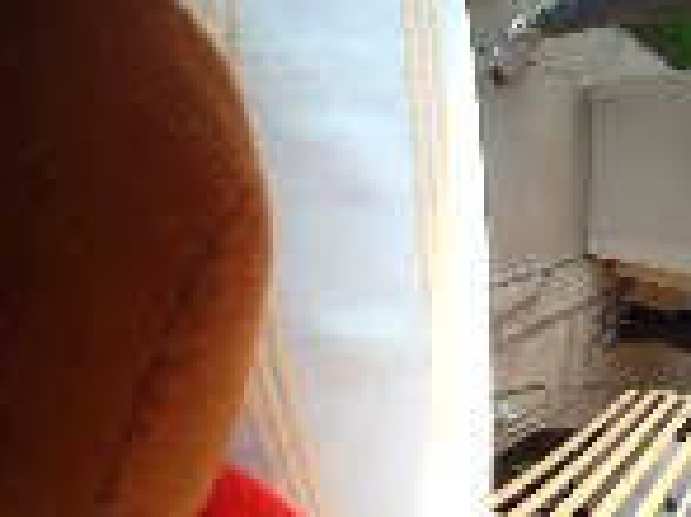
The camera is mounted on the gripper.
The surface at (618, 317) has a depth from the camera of 61.8 inches.
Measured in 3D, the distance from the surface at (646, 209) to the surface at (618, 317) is 31.9 inches.
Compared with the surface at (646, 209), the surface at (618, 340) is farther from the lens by 21.5 inches.
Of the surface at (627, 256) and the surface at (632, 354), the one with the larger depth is the surface at (632, 354).
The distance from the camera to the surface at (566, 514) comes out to 11.6 inches.
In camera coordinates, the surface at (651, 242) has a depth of 41.8 inches.
